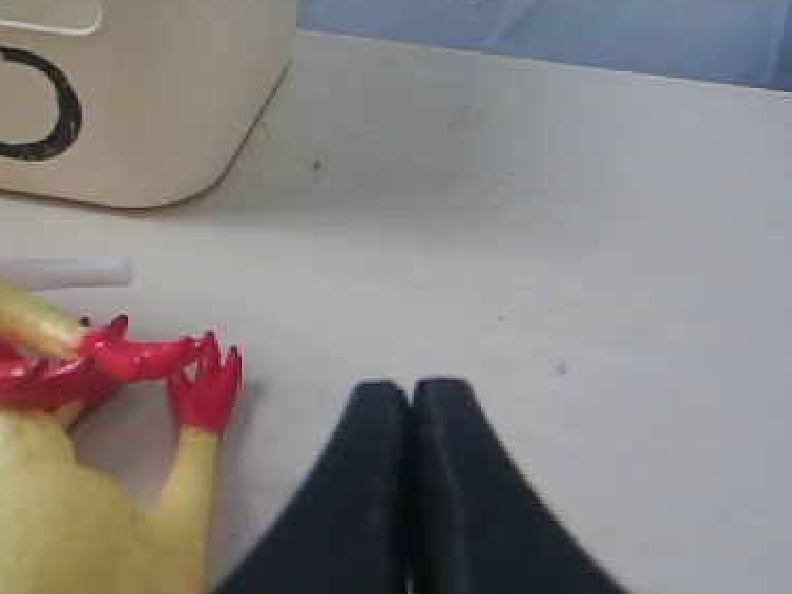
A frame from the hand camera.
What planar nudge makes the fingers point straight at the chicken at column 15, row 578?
Just 0.086 m to the left and 0.091 m down.

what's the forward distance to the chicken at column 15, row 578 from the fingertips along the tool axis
0.085 m.

